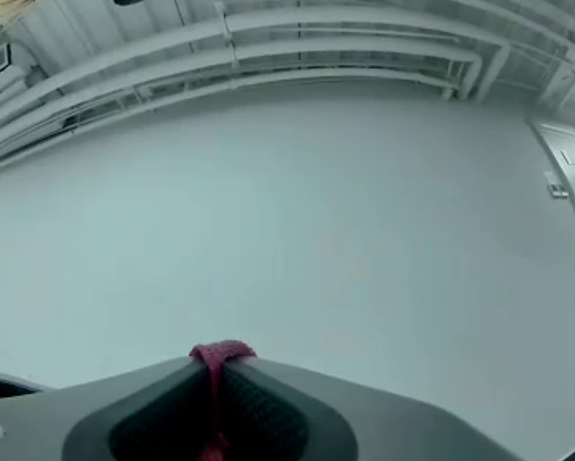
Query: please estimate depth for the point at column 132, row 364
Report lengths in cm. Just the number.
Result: 73.6
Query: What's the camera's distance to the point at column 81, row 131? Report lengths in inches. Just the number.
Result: 48.1
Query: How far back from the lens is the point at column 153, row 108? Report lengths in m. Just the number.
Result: 1.272
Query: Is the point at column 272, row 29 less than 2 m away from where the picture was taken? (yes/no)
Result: Yes
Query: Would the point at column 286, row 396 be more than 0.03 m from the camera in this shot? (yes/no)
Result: Yes
